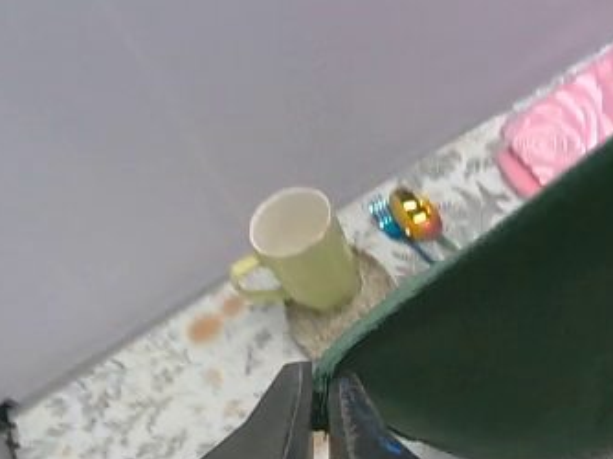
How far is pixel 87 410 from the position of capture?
2.536 feet

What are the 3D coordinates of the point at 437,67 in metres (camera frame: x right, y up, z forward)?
(0.145, 0.177, 0.805)

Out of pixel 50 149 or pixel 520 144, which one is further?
pixel 520 144

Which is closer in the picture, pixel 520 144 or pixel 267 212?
pixel 267 212

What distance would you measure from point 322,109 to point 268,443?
693mm

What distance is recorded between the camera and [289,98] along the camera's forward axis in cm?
75.1

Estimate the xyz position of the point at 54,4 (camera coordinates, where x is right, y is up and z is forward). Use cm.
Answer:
(-20.6, 18.3, 61.1)

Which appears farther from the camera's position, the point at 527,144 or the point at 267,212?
the point at 527,144

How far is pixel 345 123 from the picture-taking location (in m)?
0.797

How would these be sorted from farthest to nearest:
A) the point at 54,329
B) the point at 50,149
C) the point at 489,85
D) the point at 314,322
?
the point at 489,85 > the point at 54,329 > the point at 314,322 > the point at 50,149

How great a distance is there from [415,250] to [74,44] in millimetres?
381

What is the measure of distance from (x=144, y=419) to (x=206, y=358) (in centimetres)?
8.9

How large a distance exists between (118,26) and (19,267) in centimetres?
26.5

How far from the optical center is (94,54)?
647mm

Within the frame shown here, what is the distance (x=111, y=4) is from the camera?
0.630m

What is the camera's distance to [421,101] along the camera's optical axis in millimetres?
822

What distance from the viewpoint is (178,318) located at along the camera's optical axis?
0.814 metres

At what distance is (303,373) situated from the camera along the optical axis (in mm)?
137

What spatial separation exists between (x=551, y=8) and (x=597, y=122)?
0.148 meters

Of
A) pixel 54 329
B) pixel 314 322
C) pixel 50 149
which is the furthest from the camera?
pixel 54 329

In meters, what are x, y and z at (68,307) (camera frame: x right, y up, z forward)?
(-0.259, -0.086, 0.786)

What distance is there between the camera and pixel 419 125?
0.840 meters

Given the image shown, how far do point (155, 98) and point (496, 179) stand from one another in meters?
0.366
